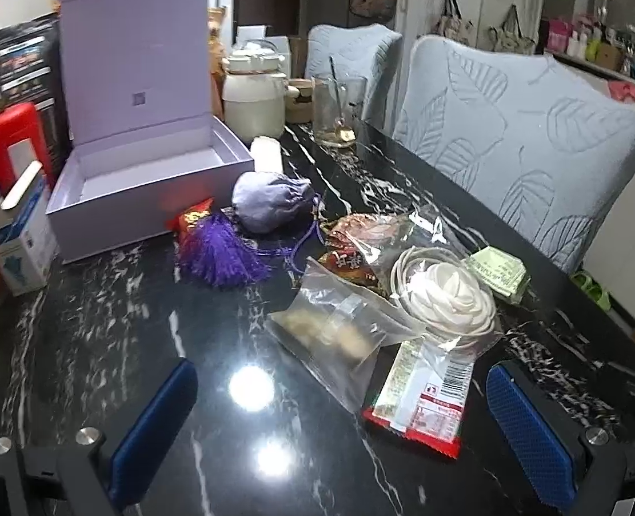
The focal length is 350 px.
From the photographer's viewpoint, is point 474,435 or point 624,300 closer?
point 474,435

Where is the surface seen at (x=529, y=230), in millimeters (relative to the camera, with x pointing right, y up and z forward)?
(272, 35, 392)

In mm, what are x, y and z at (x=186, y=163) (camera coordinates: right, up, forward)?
(-189, 135, 468)

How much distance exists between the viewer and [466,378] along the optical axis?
0.649ft

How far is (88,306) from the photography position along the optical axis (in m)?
0.25

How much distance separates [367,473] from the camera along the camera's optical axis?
0.16 m

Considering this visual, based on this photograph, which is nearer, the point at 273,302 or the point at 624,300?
the point at 273,302

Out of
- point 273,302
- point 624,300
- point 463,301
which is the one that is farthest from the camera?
point 624,300

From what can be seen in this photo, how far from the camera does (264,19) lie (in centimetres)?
322.4

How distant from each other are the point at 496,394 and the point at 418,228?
19.2 centimetres

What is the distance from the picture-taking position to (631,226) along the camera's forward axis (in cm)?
111.8

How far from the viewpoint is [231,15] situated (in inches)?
36.95

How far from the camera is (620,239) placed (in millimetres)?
1179

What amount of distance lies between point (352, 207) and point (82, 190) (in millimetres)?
373

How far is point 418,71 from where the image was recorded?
54.3cm

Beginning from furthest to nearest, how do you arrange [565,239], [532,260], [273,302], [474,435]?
[565,239]
[532,260]
[273,302]
[474,435]

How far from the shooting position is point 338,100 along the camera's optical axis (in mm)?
483

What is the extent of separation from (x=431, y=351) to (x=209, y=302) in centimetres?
16.7

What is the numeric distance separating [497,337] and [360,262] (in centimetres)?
11.3

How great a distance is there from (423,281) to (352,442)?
0.12 meters

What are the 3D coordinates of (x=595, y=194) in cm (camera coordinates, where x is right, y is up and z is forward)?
(31.8, 7.5, 30.7)

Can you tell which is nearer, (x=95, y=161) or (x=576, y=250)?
(x=576, y=250)

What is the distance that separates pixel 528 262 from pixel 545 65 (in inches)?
13.45
